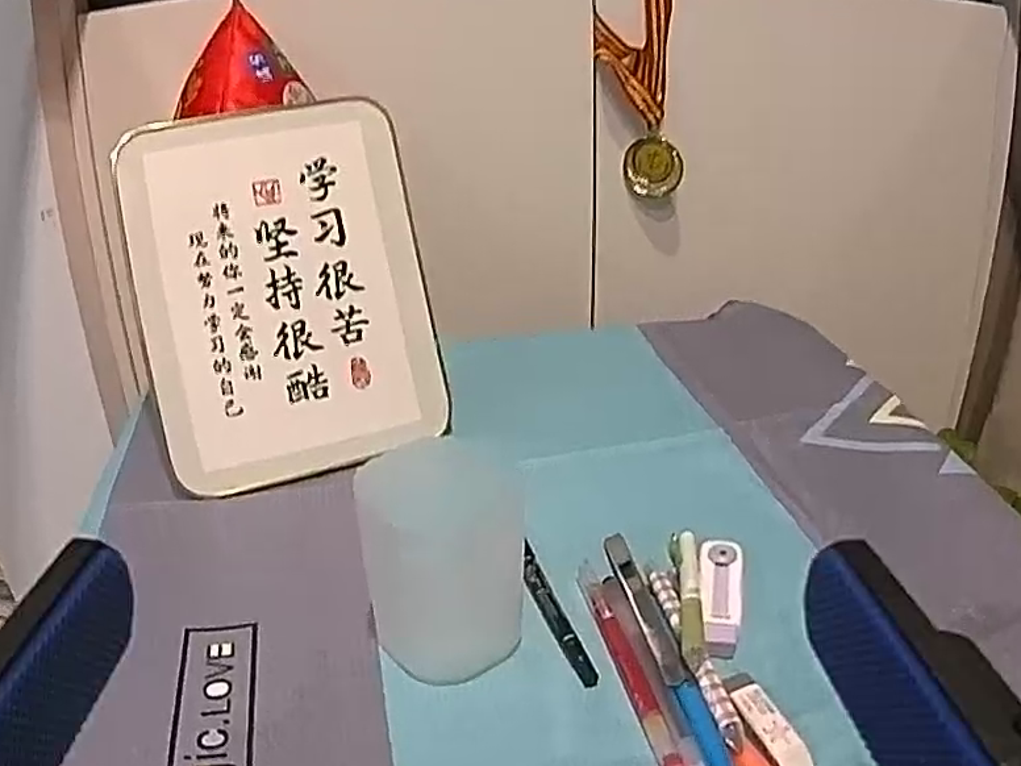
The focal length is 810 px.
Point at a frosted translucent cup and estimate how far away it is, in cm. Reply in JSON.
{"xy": [444, 561], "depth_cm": 32.3}
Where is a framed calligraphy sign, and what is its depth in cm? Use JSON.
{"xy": [286, 295], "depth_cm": 51.4}
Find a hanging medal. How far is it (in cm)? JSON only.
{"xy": [654, 163], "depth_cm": 80.0}
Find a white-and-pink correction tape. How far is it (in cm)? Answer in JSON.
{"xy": [722, 594], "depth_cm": 38.3}
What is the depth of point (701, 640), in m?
0.35
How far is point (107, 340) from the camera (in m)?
0.83
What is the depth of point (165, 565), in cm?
42.8
